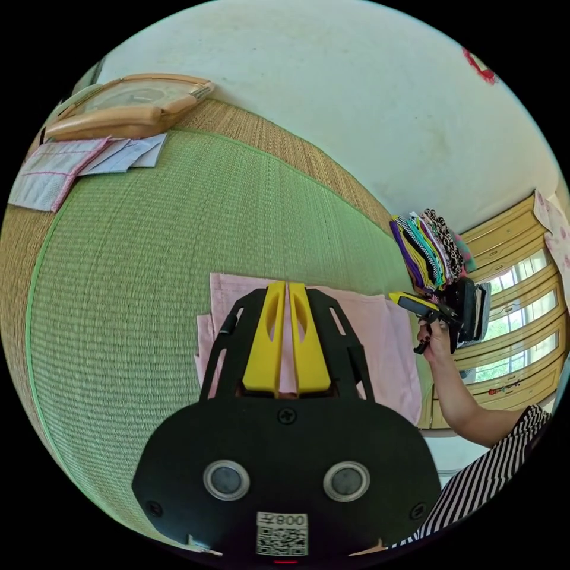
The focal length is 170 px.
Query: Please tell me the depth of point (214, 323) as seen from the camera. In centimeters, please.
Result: roughly 24.3 centimeters
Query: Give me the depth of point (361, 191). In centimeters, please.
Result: roughly 95.1 centimeters
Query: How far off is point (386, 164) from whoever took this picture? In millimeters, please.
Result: roughly 839 millimeters
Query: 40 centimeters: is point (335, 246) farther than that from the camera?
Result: yes
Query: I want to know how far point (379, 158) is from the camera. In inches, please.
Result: roughly 31.5 inches
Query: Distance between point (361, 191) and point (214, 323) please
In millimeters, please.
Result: roughly 1186 millimeters
